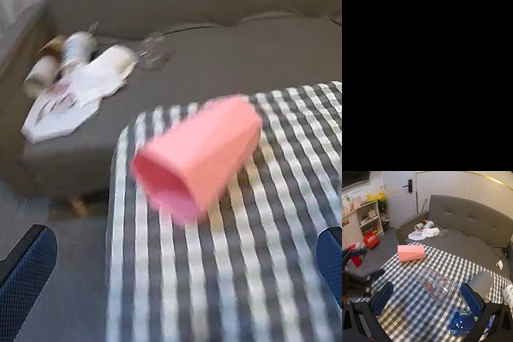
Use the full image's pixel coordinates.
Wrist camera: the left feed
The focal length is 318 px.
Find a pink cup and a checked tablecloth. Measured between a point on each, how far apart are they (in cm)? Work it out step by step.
Pink cup: at (198, 158), depth ≈ 20.5 cm
Checked tablecloth: at (249, 301), depth ≈ 18.1 cm
Gap across the image ≈ 9.6 cm
Depth gap = 20.5 − 18.1 = 2.4 cm
Total distance = √(gap across the image² + depth gap²) = √(9.6² + 2.4²) = 9.9 cm
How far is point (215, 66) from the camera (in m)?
0.785
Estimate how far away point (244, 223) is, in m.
0.226
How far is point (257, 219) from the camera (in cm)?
22.6
